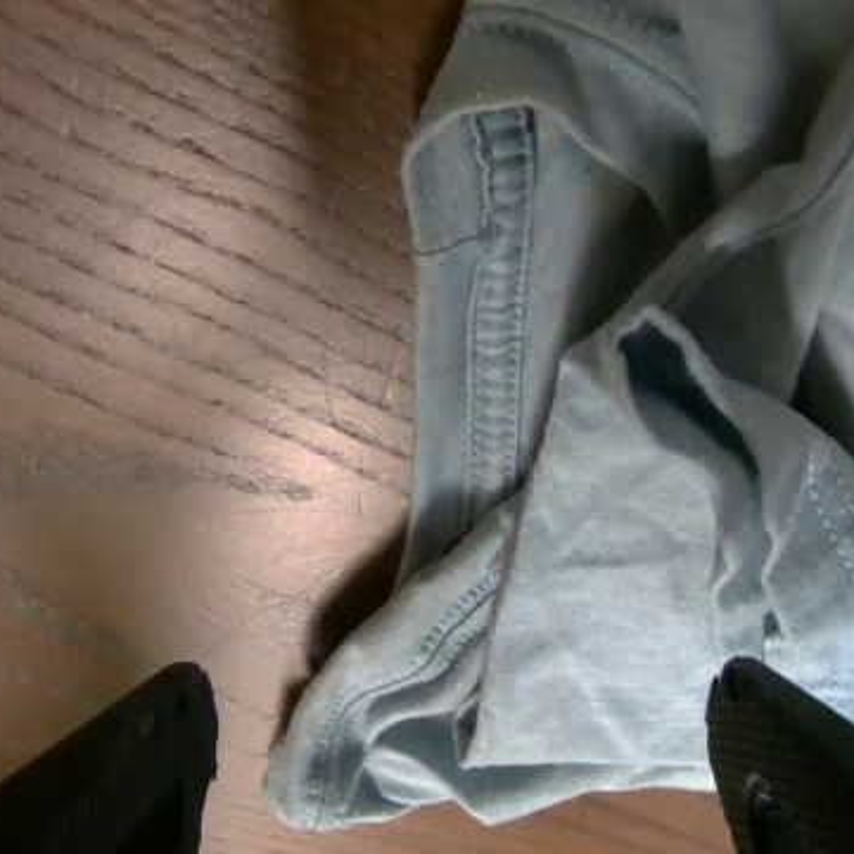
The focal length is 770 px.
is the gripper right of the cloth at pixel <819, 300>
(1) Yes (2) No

(2) No

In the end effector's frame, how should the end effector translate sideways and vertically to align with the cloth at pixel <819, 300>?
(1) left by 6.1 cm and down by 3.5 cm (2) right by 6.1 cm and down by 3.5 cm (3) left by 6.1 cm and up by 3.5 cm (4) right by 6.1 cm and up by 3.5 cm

(4) right by 6.1 cm and up by 3.5 cm

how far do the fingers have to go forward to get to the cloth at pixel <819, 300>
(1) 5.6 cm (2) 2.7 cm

(1) 5.6 cm

